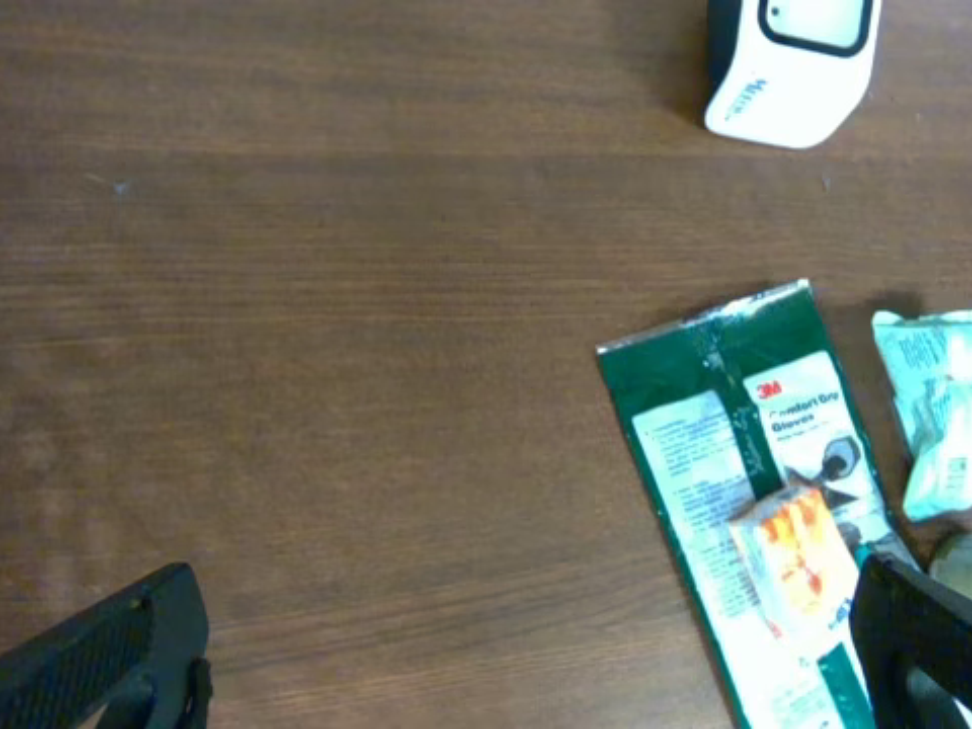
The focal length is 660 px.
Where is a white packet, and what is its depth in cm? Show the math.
Position in the image: (938, 347)
Edge pixels: (935, 317), (968, 506)
Span in the image = sqrt((968 - 935)^2 + (506 - 317)^2) = 192 px
Actual span: about 11.3 cm
Depth = focal length * actual span / span in the image = 660 * 11.3 / 192 = 38.8 cm
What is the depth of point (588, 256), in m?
0.394
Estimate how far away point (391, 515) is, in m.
0.334
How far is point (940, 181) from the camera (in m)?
0.471
